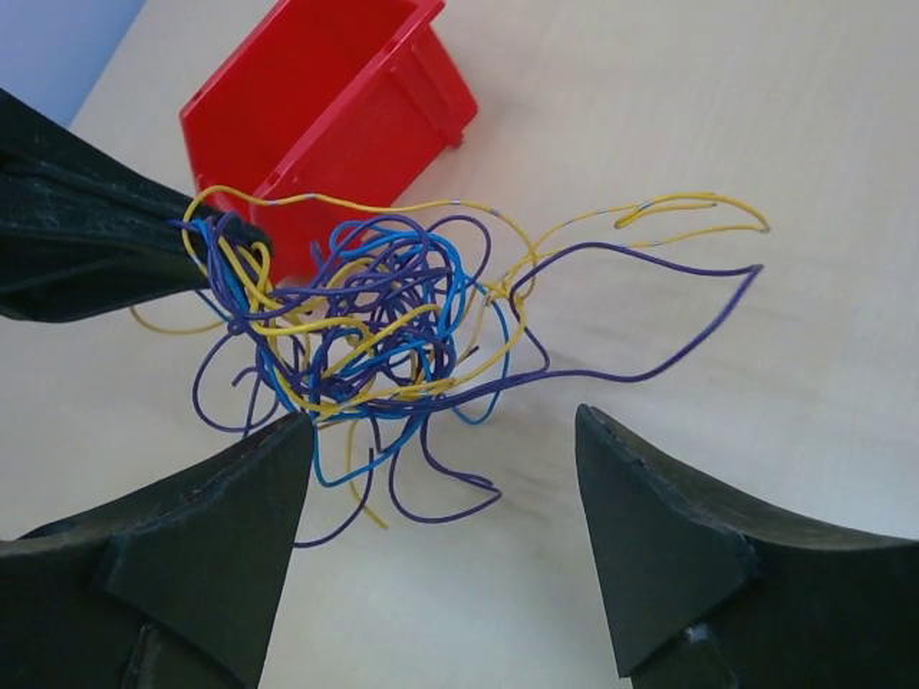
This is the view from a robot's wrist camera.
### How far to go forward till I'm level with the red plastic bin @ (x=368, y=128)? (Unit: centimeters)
20.3

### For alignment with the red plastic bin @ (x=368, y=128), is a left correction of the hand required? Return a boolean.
true

